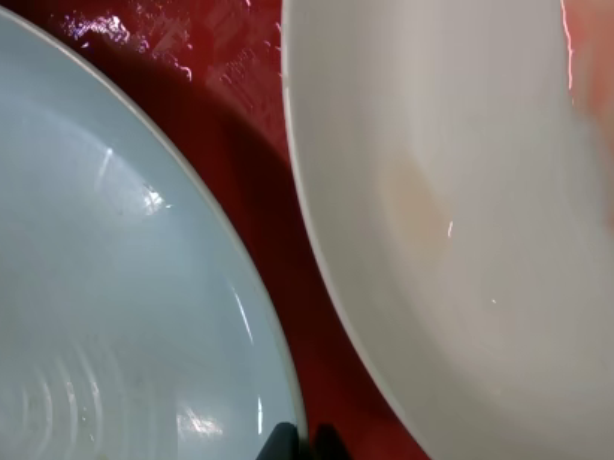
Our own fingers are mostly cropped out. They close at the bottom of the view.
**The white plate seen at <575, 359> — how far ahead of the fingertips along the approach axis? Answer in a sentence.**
Projected onto the approach axis, the distance from the fingertips to the white plate seen at <575, 359> comes to 0.5 centimeters.

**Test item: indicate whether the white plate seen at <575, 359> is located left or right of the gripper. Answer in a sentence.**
The white plate seen at <575, 359> is positioned to the gripper's right.

